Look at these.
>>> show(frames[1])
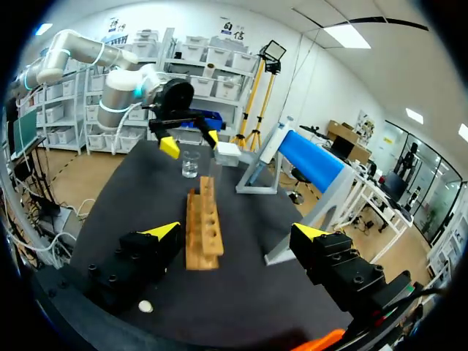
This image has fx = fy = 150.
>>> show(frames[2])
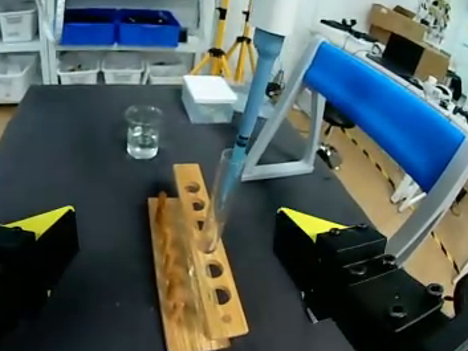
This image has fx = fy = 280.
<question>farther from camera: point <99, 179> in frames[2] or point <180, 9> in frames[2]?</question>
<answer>Farther: point <180, 9> in frames[2]</answer>
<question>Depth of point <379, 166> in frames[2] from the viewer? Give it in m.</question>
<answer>2.16 m, roughly.</answer>
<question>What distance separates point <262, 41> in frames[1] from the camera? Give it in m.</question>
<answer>The camera is 1.81 m from point <262, 41> in frames[1].</answer>
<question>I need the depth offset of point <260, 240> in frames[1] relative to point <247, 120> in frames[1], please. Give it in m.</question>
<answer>Around -2.09 m, I think.</answer>
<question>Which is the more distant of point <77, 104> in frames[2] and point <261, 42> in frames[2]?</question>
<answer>That's point <77, 104> in frames[2].</answer>
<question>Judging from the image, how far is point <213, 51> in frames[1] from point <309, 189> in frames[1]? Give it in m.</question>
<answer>approx 2.49 m</answer>
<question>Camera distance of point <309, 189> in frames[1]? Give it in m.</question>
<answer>Close to 2.38 m.</answer>
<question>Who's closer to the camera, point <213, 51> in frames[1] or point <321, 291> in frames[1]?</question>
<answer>Point <321, 291> in frames[1] is nearer the lens.</answer>
